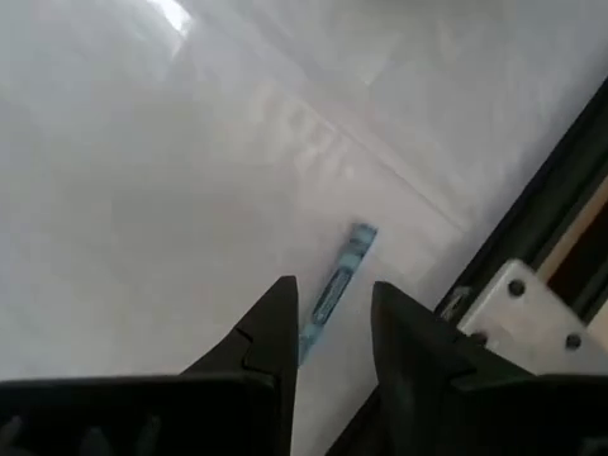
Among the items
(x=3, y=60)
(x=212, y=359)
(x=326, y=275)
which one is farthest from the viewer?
(x=326, y=275)

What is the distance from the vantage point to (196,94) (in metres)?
0.150

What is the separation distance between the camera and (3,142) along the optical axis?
0.134 meters

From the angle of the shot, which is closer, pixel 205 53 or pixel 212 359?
pixel 212 359

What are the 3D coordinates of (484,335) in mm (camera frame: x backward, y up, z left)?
(-192, -50, -84)

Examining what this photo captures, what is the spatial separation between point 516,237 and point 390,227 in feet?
0.207

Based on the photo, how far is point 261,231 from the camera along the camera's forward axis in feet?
0.552

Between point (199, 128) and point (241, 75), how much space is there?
0.083ft

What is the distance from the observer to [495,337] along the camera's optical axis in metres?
0.195

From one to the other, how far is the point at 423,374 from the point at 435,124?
0.133 metres

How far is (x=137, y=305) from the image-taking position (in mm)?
157

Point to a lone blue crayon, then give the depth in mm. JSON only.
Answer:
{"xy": [335, 290], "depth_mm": 182}

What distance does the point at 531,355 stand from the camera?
20.4cm

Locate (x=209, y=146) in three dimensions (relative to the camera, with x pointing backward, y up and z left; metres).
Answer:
(-0.155, 0.031, 0.036)

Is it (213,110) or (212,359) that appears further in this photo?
(213,110)

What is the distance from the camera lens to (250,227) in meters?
0.166

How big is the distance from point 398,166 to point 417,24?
0.189ft

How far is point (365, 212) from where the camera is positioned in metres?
0.182
